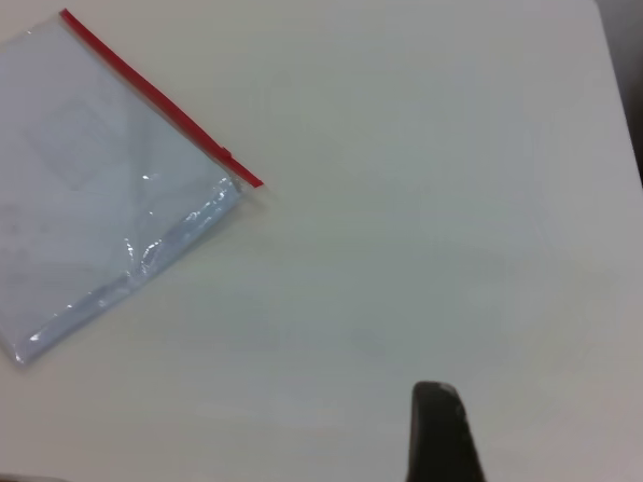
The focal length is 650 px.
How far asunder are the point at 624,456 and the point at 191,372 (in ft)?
1.023

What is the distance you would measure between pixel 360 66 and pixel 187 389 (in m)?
0.360

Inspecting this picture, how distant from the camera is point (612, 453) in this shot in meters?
0.463

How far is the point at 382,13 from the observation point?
69.6 cm

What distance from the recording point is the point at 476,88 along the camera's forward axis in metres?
0.644

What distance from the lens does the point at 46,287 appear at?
0.512 m

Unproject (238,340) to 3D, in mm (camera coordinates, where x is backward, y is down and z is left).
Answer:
(-496, 75, 63)

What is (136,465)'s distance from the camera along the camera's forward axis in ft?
1.462

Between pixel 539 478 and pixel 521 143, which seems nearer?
pixel 539 478

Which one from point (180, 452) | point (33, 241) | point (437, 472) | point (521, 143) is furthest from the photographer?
point (521, 143)

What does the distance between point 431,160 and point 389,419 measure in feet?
0.797

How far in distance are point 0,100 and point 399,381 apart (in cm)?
44.4

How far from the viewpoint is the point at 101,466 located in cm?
44.5

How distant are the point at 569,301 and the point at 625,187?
0.135m

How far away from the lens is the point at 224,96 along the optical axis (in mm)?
625

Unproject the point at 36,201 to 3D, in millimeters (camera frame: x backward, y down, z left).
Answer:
(-554, -34, 241)

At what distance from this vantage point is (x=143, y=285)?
517mm

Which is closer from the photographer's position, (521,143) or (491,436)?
(491,436)

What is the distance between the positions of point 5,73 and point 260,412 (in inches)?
16.31

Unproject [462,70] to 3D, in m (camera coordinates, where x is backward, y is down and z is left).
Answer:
(-0.656, -0.168, -0.139)

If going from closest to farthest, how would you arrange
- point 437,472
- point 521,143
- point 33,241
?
1. point 437,472
2. point 33,241
3. point 521,143

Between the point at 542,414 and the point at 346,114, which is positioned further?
the point at 346,114

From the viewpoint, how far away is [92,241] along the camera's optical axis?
0.536 metres
